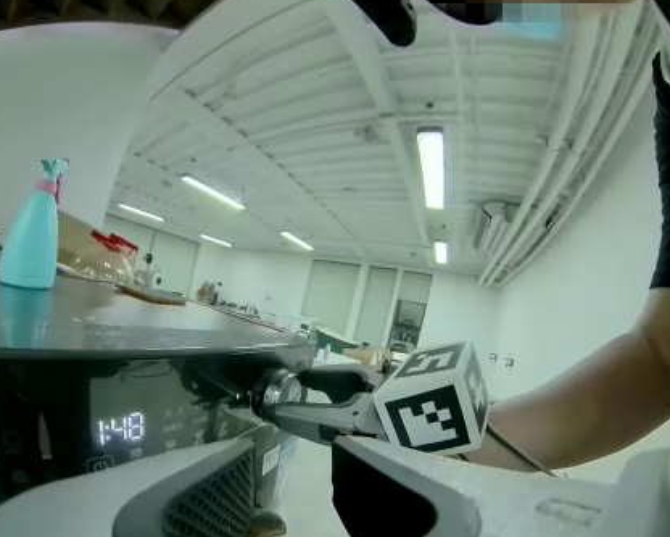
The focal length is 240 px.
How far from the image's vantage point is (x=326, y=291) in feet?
17.201

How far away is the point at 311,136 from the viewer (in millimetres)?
2589

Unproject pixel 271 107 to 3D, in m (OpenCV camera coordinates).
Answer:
(-0.564, -1.597, 2.180)

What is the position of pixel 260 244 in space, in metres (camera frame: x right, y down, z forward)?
(-1.667, -0.576, 5.341)

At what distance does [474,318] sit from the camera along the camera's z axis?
4.628 m

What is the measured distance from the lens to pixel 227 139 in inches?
100.86

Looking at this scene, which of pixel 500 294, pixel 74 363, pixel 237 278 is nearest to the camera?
pixel 74 363

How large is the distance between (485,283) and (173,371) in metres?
5.651

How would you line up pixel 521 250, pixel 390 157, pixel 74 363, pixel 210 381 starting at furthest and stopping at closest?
pixel 521 250 → pixel 390 157 → pixel 210 381 → pixel 74 363

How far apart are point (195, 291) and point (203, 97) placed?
450.7 cm

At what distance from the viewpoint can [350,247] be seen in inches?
202.69

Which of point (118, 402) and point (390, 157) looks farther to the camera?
point (390, 157)

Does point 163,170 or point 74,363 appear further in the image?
point 163,170

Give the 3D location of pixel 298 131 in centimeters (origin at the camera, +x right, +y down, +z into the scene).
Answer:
(-34.4, -146.1, 246.5)

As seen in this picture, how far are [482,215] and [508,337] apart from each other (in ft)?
6.747

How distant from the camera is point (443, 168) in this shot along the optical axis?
2.044m

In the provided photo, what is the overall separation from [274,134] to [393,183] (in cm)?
155.5

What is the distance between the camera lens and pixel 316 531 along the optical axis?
84.3 cm

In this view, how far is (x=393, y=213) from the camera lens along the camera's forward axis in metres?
3.999

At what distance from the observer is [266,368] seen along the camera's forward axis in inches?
9.53

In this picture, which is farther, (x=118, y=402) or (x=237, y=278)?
(x=237, y=278)

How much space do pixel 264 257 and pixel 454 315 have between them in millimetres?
4288

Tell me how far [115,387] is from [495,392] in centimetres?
444.6
